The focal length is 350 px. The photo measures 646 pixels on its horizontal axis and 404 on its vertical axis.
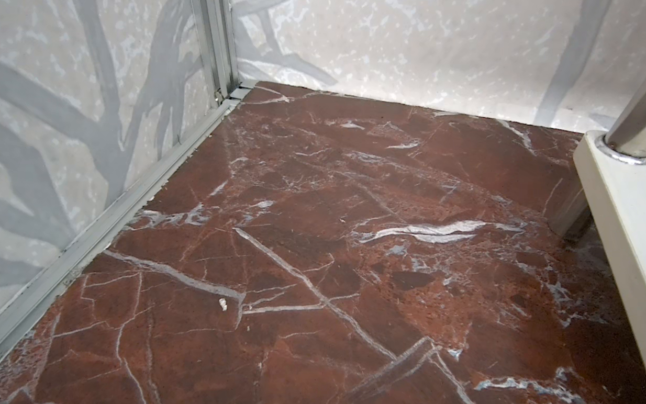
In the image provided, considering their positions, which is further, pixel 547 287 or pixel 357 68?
pixel 357 68

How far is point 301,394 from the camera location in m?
0.173

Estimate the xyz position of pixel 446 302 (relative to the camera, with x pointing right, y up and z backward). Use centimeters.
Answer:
(7.8, -6.0, -21.8)

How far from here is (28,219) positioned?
27.1 cm

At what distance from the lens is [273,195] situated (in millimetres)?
289

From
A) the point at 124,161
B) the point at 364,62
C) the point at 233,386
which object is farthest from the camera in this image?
the point at 364,62

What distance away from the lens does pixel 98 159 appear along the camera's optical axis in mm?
329

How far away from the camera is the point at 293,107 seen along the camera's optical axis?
1.313 feet

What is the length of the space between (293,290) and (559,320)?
0.164m

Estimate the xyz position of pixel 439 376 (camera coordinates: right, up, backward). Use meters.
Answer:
(0.063, -0.088, -0.183)

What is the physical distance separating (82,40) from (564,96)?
47.0 centimetres

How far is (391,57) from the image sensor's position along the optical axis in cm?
42.9

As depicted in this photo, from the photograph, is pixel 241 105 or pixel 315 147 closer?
pixel 315 147

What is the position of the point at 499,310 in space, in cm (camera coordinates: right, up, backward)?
(10.9, -6.4, -21.5)

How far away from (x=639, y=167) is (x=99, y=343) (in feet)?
1.074

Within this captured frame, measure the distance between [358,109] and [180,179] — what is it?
0.204 m

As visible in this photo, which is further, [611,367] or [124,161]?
[124,161]

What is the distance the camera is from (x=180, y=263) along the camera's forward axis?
0.768 ft

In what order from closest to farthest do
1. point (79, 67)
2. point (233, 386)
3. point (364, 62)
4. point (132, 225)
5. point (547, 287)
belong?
point (233, 386), point (547, 287), point (132, 225), point (79, 67), point (364, 62)

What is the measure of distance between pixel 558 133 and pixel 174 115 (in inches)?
16.60

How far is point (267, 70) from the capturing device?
47.8cm

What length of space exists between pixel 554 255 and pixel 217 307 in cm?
23.3

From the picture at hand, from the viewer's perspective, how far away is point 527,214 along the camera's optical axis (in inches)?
11.10
